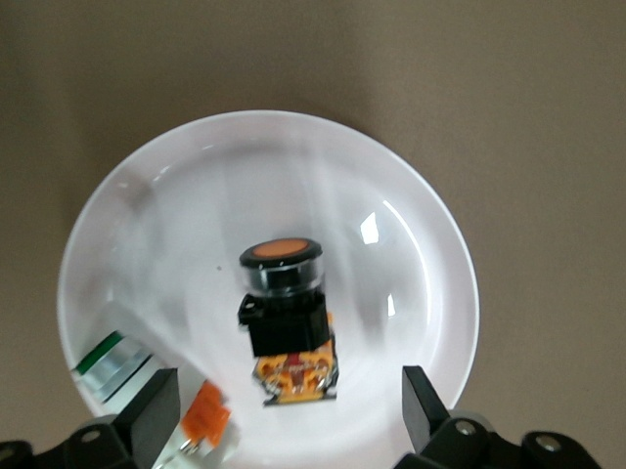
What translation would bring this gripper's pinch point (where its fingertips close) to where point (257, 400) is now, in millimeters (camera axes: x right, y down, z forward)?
(-18, 24, 28)

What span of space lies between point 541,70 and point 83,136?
0.672ft

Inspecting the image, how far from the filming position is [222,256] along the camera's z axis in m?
0.178

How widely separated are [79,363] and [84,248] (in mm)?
50

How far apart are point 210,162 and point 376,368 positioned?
0.414ft

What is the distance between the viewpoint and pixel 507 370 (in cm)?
19.0

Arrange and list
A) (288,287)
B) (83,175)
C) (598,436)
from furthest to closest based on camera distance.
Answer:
1. (598,436)
2. (83,175)
3. (288,287)

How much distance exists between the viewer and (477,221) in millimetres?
176

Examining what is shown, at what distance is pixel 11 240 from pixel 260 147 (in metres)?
0.129

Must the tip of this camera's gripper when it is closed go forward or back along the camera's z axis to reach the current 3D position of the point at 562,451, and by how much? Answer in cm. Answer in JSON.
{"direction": "back", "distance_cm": 7.3}

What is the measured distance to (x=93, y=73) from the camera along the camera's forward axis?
165 mm

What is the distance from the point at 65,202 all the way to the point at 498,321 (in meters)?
0.216

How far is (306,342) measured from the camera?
0.155 m

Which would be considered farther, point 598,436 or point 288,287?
point 598,436

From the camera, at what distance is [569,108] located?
0.166m

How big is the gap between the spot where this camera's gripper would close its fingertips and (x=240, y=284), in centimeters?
4.7

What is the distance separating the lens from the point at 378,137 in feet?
0.556

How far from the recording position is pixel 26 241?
17.9cm

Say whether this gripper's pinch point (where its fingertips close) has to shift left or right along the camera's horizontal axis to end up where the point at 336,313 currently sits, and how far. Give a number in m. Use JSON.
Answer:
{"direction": "right", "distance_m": 0.021}

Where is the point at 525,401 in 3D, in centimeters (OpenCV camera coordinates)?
(10.8, 8.5, 19.3)

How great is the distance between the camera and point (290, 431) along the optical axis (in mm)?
195

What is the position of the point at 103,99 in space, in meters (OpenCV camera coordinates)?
(-0.094, -0.061, 0.167)

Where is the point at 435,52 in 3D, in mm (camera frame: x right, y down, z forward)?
(52, -79, 162)

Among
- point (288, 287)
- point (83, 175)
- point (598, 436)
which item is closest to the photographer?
point (288, 287)

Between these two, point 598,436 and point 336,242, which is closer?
point 336,242

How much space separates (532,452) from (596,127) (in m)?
0.145

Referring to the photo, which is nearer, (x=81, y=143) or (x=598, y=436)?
(x=81, y=143)
